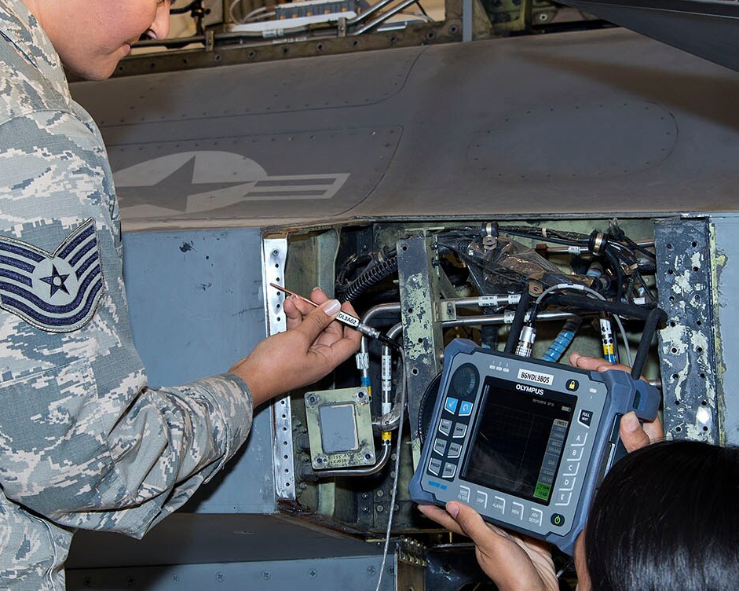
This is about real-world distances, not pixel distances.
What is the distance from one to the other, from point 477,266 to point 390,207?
0.70 ft

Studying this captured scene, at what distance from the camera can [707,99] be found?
2.73 metres

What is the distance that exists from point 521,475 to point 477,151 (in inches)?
38.2

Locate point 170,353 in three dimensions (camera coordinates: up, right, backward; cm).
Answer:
(-10, -34, -222)

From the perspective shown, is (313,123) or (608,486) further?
(313,123)

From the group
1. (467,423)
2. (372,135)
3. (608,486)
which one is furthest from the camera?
(372,135)

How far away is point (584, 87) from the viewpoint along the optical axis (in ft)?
9.48

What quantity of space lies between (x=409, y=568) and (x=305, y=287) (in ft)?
2.25

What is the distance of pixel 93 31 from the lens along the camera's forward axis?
1725 millimetres

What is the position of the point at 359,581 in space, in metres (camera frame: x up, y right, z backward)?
(-0.58, -0.02, -2.64)

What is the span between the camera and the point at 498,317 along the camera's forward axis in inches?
87.3

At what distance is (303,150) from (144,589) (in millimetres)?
1006

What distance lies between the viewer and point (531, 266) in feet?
7.18

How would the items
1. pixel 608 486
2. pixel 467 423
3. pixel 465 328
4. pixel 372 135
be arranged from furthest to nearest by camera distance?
pixel 372 135 → pixel 465 328 → pixel 467 423 → pixel 608 486

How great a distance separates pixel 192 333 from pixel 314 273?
236 millimetres

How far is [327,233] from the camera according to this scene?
229 centimetres

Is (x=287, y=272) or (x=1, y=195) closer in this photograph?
(x=1, y=195)

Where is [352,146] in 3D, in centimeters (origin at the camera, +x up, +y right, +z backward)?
(32, -4, -287)

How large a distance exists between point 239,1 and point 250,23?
36cm

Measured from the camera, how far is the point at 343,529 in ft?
7.69

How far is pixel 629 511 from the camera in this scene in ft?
4.41

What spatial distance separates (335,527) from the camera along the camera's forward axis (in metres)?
2.33

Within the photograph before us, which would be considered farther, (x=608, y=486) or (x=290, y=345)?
(x=290, y=345)
